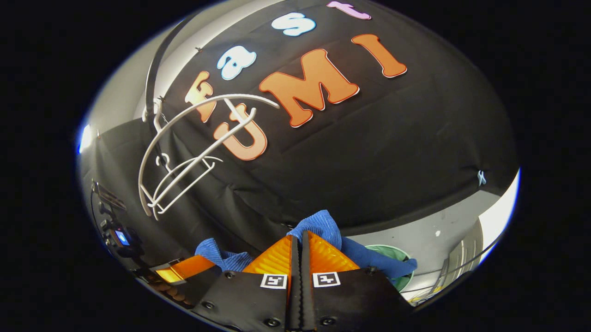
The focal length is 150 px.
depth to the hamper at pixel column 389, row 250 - 43.5 cm
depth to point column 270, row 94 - 59.8 cm
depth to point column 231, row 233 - 85.0 cm
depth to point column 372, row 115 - 57.6 cm
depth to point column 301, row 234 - 13.4 cm
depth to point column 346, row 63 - 45.7 cm
